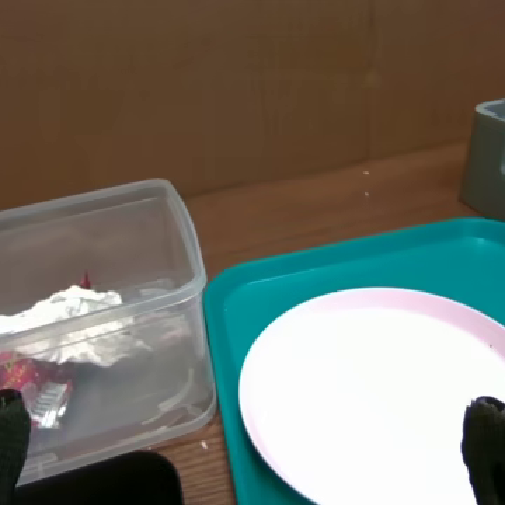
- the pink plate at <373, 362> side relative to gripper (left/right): right
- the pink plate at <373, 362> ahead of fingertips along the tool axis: 17.5 centimetres
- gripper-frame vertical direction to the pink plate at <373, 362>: down
